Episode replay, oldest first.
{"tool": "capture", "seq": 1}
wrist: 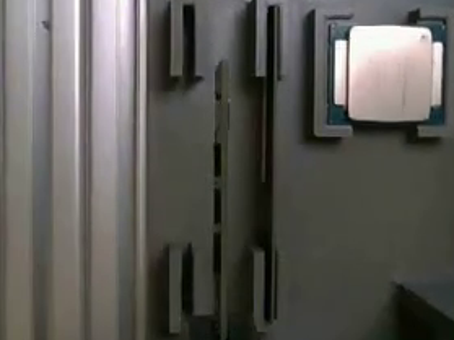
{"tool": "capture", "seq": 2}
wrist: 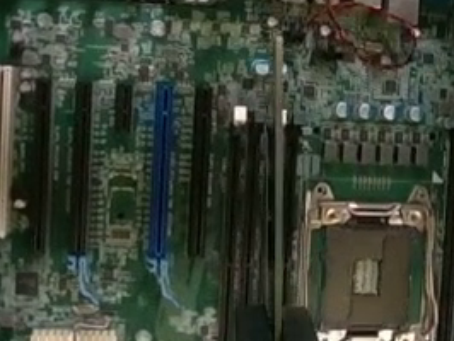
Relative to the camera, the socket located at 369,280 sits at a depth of 15.0 inches.
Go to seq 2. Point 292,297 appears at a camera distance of 14.7 inches.
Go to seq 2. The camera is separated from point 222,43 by 14.0 inches.
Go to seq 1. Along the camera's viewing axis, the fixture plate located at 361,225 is 12.0 inches out.
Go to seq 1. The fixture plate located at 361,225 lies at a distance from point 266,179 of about 2.0 inches.
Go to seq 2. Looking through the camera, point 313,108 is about 14.4 inches away.
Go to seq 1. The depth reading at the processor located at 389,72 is 11.4 inches.
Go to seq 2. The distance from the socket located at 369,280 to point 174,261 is 4.3 inches.
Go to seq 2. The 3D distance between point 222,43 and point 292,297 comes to 5.7 inches.
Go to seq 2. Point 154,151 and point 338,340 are 5.8 inches apart.
